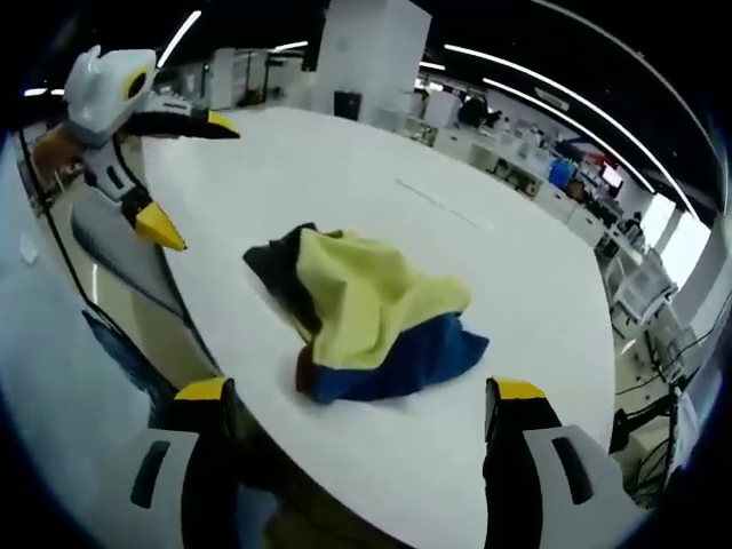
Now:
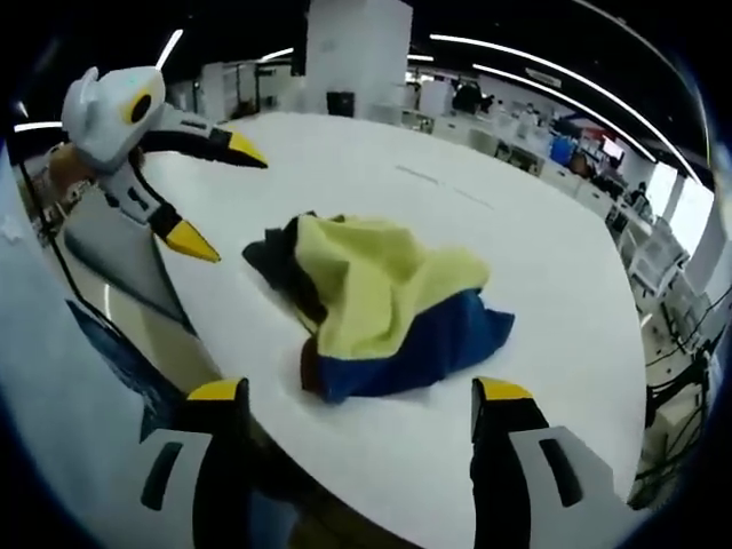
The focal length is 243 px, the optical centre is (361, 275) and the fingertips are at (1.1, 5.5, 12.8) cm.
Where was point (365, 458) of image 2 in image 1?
[347, 454]
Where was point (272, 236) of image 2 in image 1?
[276, 247]
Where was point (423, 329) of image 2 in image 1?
[405, 346]
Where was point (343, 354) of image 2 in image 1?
[335, 364]
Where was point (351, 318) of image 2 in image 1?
[344, 333]
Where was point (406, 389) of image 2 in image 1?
[386, 397]
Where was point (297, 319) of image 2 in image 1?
[295, 328]
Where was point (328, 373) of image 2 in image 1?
[321, 379]
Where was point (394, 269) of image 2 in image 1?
[384, 289]
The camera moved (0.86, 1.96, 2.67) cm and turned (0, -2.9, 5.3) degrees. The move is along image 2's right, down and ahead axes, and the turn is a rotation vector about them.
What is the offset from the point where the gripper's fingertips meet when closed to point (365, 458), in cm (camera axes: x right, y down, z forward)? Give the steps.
Match in image 1: (347, 454)
Lens distortion: noticeable, but triangulation still works here
Corrected for the turn = (347, 454) rotated by (0, 2.9, -5.3) degrees = (376, 454)
Parallax in x = 376 - 365 = 11 px
Pixels from centre = 376 - 361 = 15 px
Depth = (focal length * move right - pixels from centre * move ahead) / parallax = (243 * 0.86 - 15 * 2.67) / 11 = (208.98 - 40.05) / 11 = 168.93 / 11 = 15.4 cm
Right of the camera ~ 0.3 cm
Down from the camera ~ 14.7 cm
From the fingertips = (right, down, depth) - fingertips = (0.3, 14.7, 15.4) - (1.1, 5.5, 12.8) = (-0.8, 9.2, 2.6) cm
Between the fingers? no
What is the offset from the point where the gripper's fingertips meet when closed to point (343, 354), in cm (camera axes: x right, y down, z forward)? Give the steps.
Match in image 1: (335, 364)
Lens distortion: small
Corrected for the turn = (335, 364) rotated by (0, 2.9, -5.3) degrees = (356, 365)
Parallax in x = 356 - 343 = 13 px
Pixels from centre = 356 - 361 = -5 px
Depth = (focal length * move right - pixels from centre * move ahead) / parallax = (243 * 0.86 - (-5) * 2.67) / 13 = (208.98 - (-13.35)) / 13 = 222.33 / 13 = 17.1 cm
Right of the camera ~ -1.3 cm
Down from the camera ~ 5.8 cm
From the fingertips = (right, down, depth) - fingertips = (-1.3, 5.8, 17.1) - (1.1, 5.5, 12.8) = (-2.4, 0.3, 4.3) cm
Between the fingers? no
